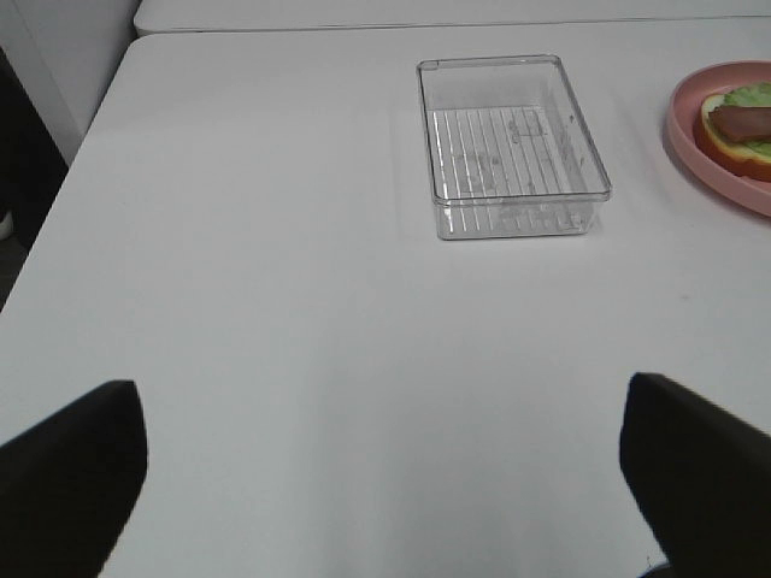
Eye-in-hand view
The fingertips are twenty-four centimetres off the table.
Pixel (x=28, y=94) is five centimetres above the table.
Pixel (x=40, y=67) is seven centimetres above the table.
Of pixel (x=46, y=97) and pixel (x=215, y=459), pixel (x=215, y=459) is lower.
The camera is thirty-six centimetres above the table.
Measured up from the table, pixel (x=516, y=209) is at three centimetres.
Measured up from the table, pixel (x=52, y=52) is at seven centimetres.
